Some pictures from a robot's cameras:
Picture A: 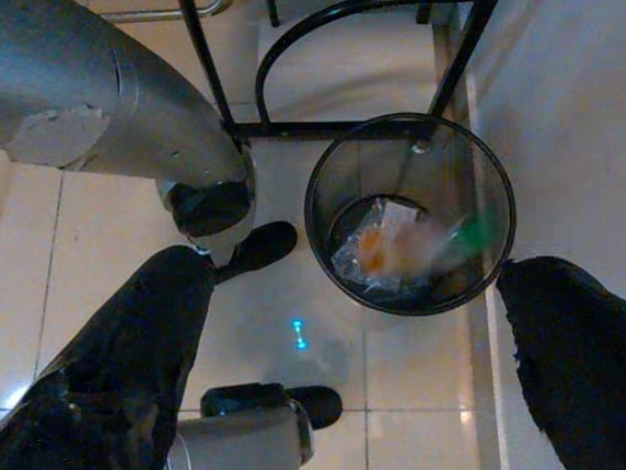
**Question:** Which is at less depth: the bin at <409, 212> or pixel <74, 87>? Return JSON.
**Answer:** {"answer": "pixel <74, 87>"}

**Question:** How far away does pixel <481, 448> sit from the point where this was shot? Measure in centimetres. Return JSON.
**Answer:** {"answer_cm": 63.1}

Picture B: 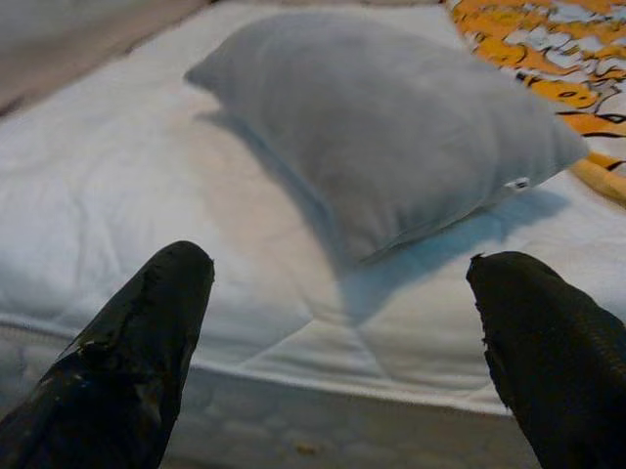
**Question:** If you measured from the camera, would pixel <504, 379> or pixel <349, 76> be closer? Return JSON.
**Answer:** {"answer": "pixel <504, 379>"}

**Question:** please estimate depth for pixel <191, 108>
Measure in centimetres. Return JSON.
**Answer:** {"answer_cm": 59.0}

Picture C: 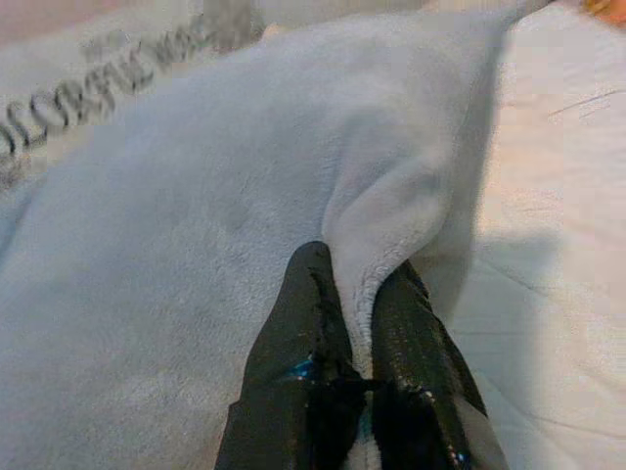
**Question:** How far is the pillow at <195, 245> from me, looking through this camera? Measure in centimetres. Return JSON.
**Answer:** {"answer_cm": 11.6}

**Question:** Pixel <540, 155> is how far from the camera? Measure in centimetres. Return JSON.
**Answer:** {"answer_cm": 47.0}

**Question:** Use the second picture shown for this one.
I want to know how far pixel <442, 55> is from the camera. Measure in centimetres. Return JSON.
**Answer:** {"answer_cm": 34.7}

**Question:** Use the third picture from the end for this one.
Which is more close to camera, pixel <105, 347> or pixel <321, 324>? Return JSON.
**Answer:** {"answer": "pixel <105, 347>"}

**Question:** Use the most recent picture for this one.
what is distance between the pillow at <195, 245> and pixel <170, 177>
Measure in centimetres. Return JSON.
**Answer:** {"answer_cm": 3.2}

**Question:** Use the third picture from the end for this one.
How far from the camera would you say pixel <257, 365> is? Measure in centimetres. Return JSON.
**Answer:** {"answer_cm": 69.2}

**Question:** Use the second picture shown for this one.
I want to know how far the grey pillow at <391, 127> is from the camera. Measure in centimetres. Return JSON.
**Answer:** {"answer_cm": 29.0}

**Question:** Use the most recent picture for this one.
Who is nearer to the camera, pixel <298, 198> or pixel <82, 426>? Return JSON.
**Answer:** {"answer": "pixel <82, 426>"}

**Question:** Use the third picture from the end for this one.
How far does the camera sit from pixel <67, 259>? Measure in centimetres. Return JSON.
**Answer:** {"answer_cm": 71.9}

